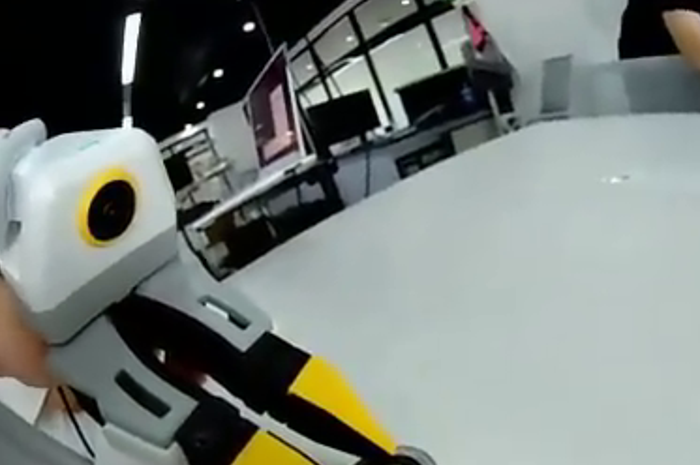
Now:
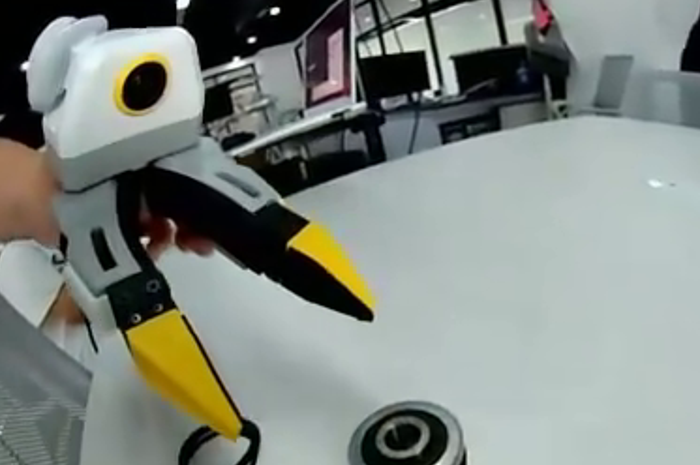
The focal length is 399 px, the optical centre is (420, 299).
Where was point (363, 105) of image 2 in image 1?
[313, 158]
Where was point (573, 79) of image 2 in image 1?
[517, 90]
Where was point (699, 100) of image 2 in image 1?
[643, 84]
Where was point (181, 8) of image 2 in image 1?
[126, 84]
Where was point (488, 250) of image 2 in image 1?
[452, 280]
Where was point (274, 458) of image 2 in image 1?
out of view
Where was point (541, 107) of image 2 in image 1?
[491, 124]
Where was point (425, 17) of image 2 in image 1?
[364, 55]
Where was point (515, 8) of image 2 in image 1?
[448, 30]
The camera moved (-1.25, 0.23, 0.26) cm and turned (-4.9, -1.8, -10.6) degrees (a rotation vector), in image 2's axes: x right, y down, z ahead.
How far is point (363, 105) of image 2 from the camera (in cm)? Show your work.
Same point in image 1: (313, 158)
Lens distortion: too large to triangulate
Estimated depth ≈ 64.4 cm
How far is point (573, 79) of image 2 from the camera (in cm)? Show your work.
Same point in image 1: (517, 90)
Lens distortion: too large to triangulate
Estimated depth ≈ 198.4 cm
